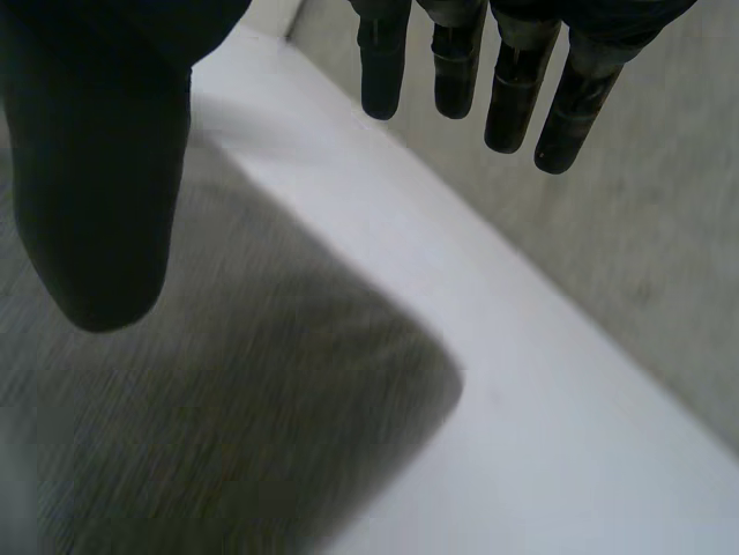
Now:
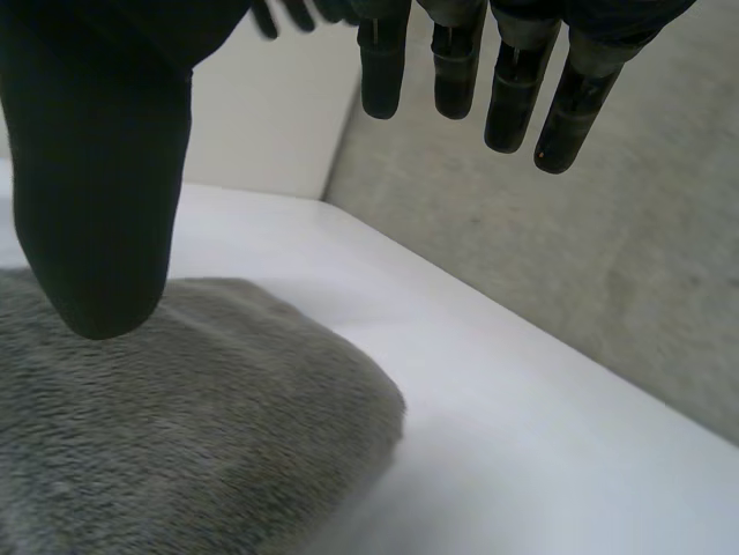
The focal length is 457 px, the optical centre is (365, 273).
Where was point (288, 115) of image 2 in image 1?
out of view
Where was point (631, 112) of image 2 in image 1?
out of view
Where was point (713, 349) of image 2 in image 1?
[604, 204]
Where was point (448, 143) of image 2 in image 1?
out of view
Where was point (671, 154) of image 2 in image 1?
out of view
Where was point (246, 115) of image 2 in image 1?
out of view
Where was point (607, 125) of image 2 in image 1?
out of view
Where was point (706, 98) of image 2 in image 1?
out of view
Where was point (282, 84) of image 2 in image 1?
out of view
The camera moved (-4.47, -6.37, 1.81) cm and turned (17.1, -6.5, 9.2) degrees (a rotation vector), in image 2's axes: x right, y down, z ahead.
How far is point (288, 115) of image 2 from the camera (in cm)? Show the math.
Match in image 1: out of view, so can't triangulate
Depth: about 83.3 cm
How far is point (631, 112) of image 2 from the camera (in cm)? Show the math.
Match in image 1: out of view, so can't triangulate
Depth: about 58.9 cm
